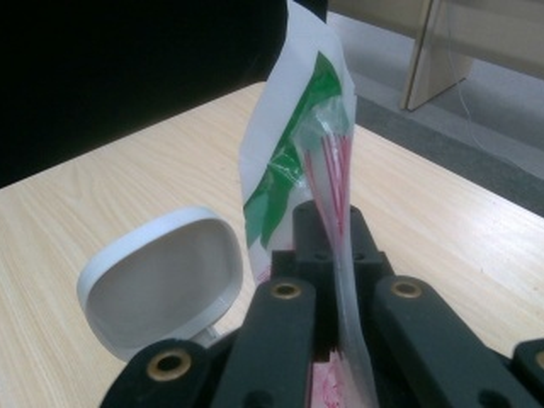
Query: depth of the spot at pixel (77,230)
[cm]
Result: Approximately 40.5 cm.
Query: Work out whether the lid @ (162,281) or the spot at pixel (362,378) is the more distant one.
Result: The lid @ (162,281) is further.
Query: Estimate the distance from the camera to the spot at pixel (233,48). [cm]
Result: I'd say 100.4 cm.
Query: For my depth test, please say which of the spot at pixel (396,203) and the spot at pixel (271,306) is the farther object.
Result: The spot at pixel (396,203) is the farther one.
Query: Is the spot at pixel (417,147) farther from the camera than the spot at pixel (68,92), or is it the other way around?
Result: The spot at pixel (417,147) is further away.
